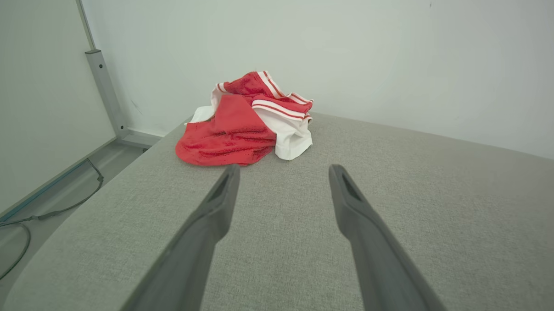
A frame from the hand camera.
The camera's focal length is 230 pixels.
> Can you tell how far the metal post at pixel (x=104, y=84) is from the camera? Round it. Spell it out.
Seventy-one centimetres.
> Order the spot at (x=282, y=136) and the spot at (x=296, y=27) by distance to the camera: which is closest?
The spot at (x=282, y=136).
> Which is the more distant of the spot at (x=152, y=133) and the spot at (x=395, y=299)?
The spot at (x=152, y=133).
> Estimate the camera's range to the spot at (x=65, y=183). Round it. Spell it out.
Seventy centimetres.
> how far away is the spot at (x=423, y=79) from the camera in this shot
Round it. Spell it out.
Fifty-five centimetres.
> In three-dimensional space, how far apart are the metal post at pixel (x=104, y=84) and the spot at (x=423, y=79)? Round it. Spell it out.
Ninety-four centimetres.
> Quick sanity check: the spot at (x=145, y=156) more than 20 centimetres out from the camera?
Yes.
